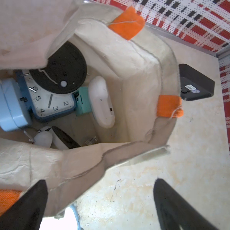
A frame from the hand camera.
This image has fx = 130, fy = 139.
<question>left or right for the bag @ [133, 65]
Reply in plain English.</question>
<answer>Easy: right.</answer>
<question>Could you estimate how far the bag @ [133, 65] is from the camera? Reply in plain English.</question>
<answer>24.1 cm from the camera.</answer>
